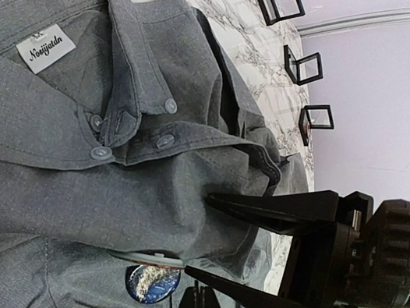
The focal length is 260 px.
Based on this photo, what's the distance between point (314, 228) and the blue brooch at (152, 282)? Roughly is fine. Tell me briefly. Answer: distance from point (314, 228) to the blue brooch at (152, 282) is roughly 121 mm
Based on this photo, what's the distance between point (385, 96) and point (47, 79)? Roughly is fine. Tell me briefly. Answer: distance from point (385, 96) to point (47, 79) is roughly 799 mm
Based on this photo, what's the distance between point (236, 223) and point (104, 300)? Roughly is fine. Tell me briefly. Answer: distance from point (236, 223) to point (104, 300) is roughly 106 mm
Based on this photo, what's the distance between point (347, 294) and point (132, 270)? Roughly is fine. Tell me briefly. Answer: distance from point (347, 294) to point (132, 270) is roughly 140 mm
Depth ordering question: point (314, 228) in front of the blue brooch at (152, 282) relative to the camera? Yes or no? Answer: Yes.
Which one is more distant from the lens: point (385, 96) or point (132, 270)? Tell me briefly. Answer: Of point (385, 96) and point (132, 270), the more distant from the viewpoint is point (385, 96).
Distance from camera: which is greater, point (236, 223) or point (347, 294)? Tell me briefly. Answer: Checking point (236, 223) against point (347, 294), the farther from the camera turns out to be point (236, 223).
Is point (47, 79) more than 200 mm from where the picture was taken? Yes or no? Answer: No.
